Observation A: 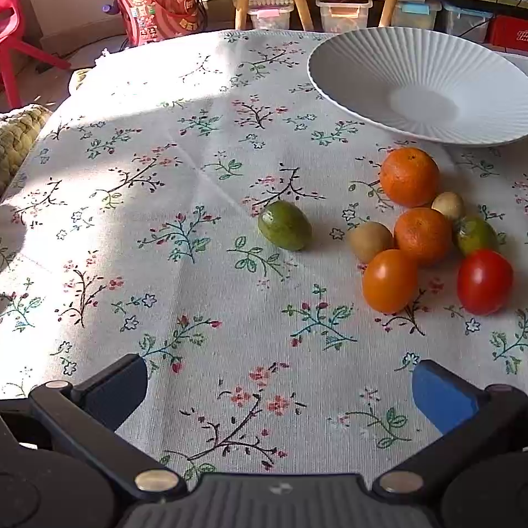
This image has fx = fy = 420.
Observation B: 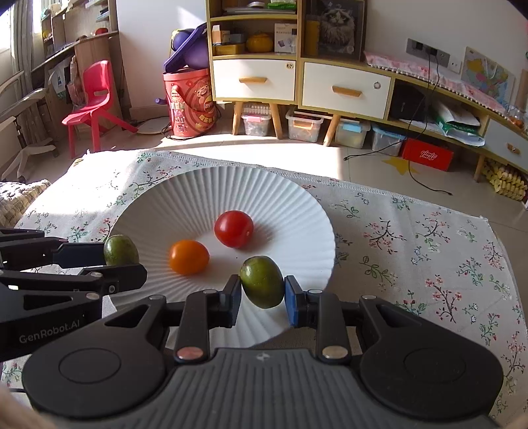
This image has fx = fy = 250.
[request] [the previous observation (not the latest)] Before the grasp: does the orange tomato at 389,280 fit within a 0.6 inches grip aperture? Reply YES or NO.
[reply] NO
